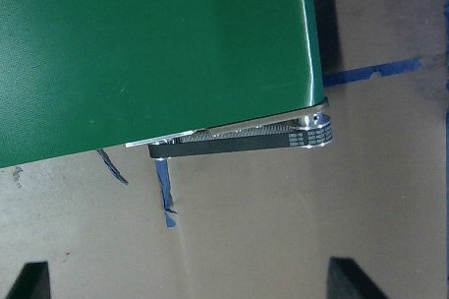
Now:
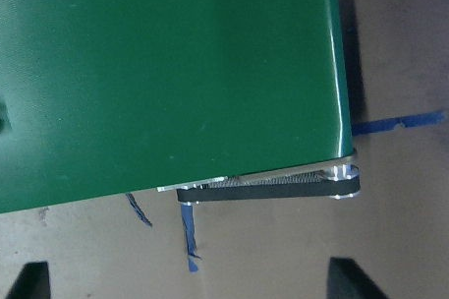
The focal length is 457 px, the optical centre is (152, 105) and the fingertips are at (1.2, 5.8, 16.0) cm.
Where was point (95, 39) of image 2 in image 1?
out of view
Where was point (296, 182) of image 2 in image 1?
[267, 133]
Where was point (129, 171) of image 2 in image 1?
[94, 127]
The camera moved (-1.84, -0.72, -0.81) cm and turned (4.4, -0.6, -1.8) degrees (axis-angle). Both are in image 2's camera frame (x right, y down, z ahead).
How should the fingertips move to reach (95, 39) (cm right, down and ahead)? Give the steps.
Same point in image 1: out of view, so can't triangulate
Depth ≈ 28.4 cm
Right of the camera = (x − centre x) × depth ÷ focal length = (95 − 152) × 28.4 ÷ 457 = -3.5 cm
Down from the camera = (y − centre y) × depth ÷ focal length = (39 − 105) × 28.4 ÷ 457 = -4.1 cm
From the fingertips = (right, down, depth) − fingertips = (-3.5, -4.1, 28.4) − (1.2, 5.8, 16.0) = (-4.7, -9.9, 12.4) cm
Between the fingers? no
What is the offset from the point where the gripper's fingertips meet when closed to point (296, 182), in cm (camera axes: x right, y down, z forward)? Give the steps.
Same point in image 1: (267, 133)
Lens distortion: small
Without the rotation = (267, 133) rotated by (-4.4, 0.6, 1.8) degrees = (272, 172)
Shift in x = 272 − 296 = -24 px
Pixels from centre = 272 − 152 = 120 px
Depth = (focal length × move right − pixels from centre × move ahead) ÷ shift = (457 × (-1.84) − 120 × (-0.81)) ÷ (-24) = (-840.88 − (-97.2)) ÷ (-24) = -743.68 ÷ (-24) = 31.0 cm
Right of the camera = (x − centre x) × depth ÷ focal length = (296 − 152) × 31.0 ÷ 457 = 9.8 cm
Down from the camera = (y − centre y) × depth ÷ focal length = (182 − 105) × 31.0 ÷ 457 = 5.2 cm
From the fingertips = (right, down, depth) − fingertips = (9.8, 5.2, 31.0) − (1.2, 5.8, 16.0) = (8.6, -0.6, 15.0) cm
Between the fingers? no
